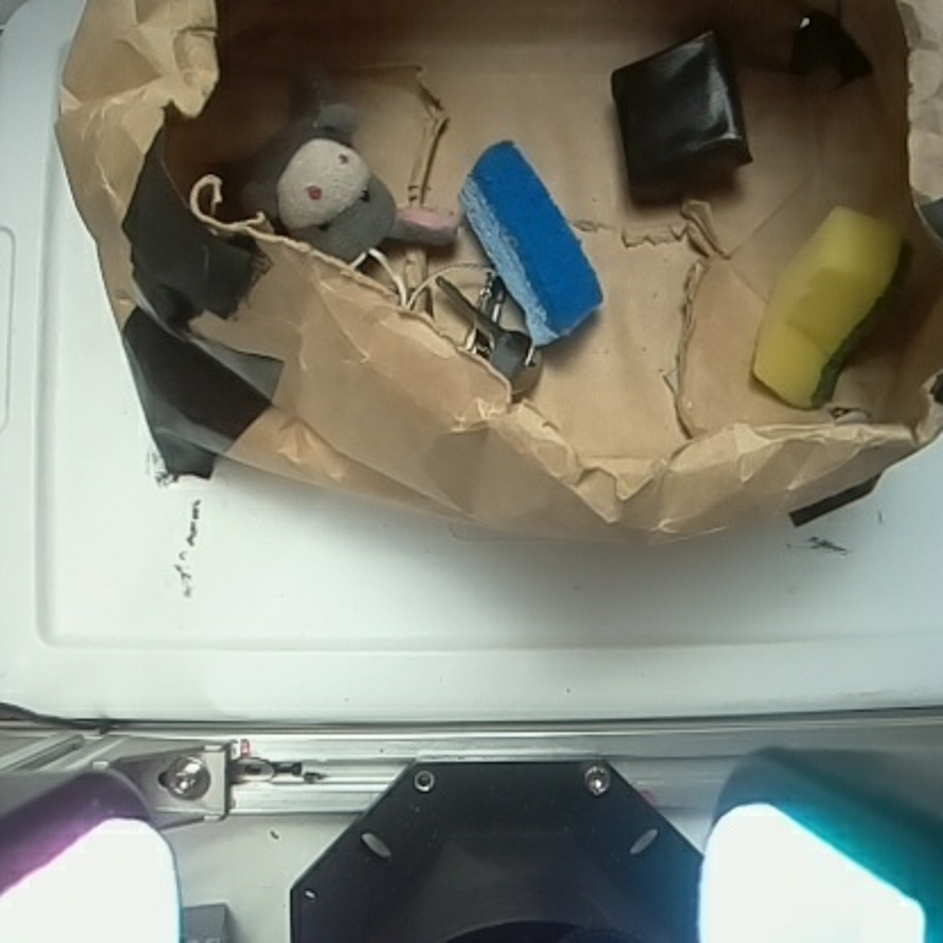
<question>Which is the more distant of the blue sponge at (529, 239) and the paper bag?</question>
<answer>The blue sponge.</answer>
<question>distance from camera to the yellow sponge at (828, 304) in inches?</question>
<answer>9.4 in.</answer>
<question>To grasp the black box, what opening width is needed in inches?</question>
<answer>1.6 in.</answer>
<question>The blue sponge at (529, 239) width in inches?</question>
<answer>1.2 in.</answer>
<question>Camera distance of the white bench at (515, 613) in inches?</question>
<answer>11.0 in.</answer>
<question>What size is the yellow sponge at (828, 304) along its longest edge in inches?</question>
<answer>2.7 in.</answer>
